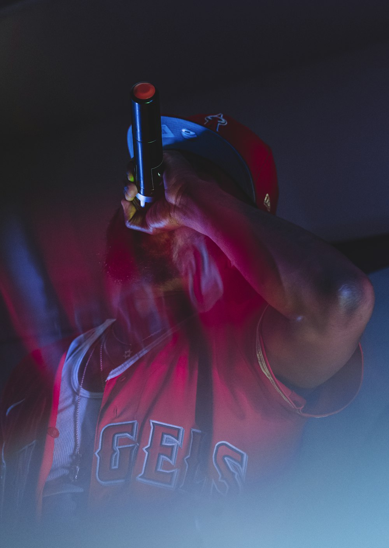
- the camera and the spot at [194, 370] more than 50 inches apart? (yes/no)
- No.
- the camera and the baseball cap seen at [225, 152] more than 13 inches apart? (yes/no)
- Yes.
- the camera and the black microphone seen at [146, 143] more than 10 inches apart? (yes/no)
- Yes.
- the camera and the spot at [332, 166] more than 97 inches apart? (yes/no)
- No.
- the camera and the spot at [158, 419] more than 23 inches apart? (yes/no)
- Yes.
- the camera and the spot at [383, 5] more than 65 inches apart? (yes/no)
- No.
